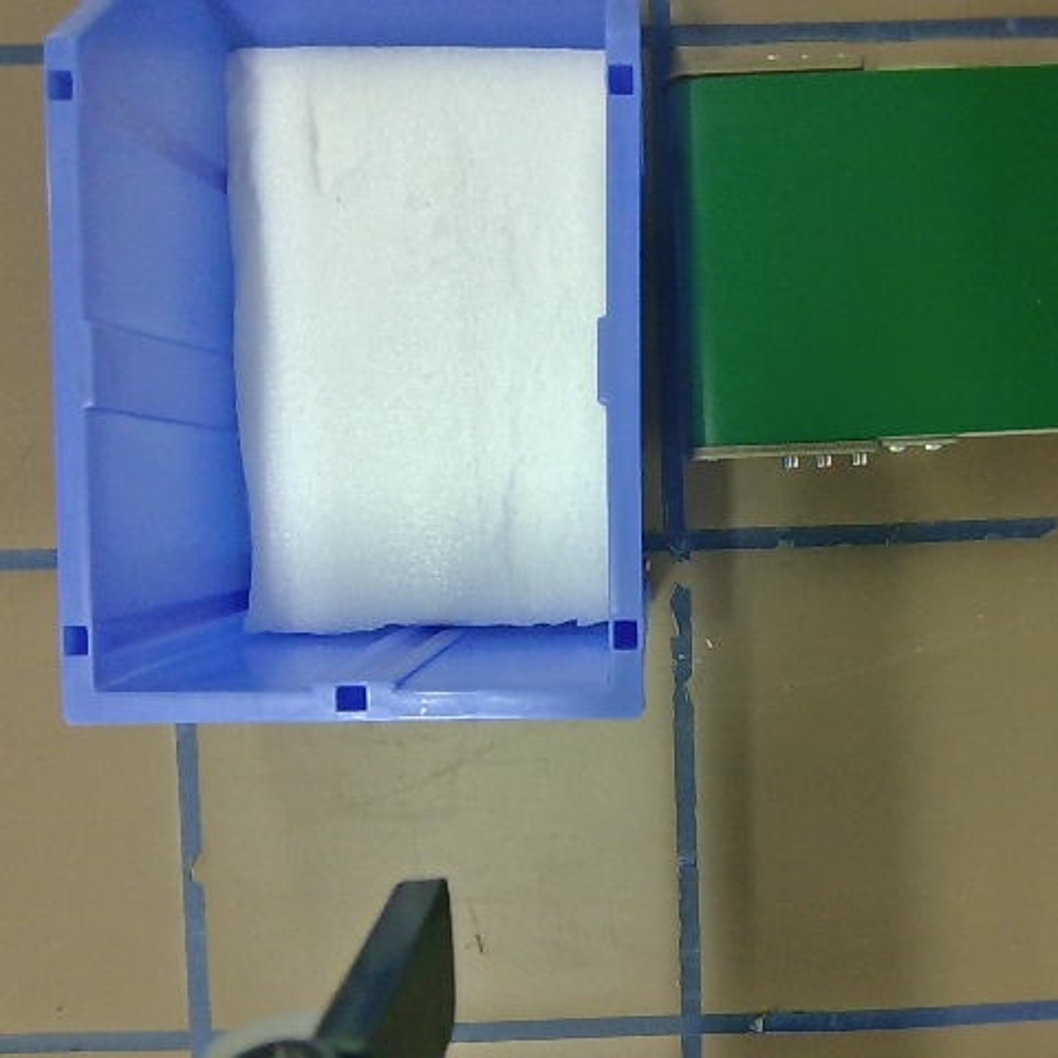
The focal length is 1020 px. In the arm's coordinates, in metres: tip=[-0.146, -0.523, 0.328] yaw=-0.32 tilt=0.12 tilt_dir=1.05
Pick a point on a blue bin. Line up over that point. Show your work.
Blue bin: at (153, 508)
Spot straight below the gripper: (692, 653)
Offset right in the image ≈ -0.209 m
Offset up in the image ≈ 0.072 m
Image right, in the arm's axes = (cos(yaw), sin(yaw)) = (cos(-0.32), sin(-0.32)) = (0.949, -0.315)
Image up, in the arm's axes = (-sin(yaw), cos(yaw)) = (0.315, 0.949)
Move = offset right * image right + offset up * image up = -0.209 * (0.949, -0.315) + 0.072 * (0.315, 0.949) = (-0.176, 0.134) m
New position = tip + move = (-0.146, -0.523) + (-0.176, 0.134) = (-0.322, -0.389) m
Length of the move = sqrt((-0.176)^2 + 0.134^2) = 0.221 m
Lined up to begin with (within 0.02 m)? 0.221 >= 0.02, so no
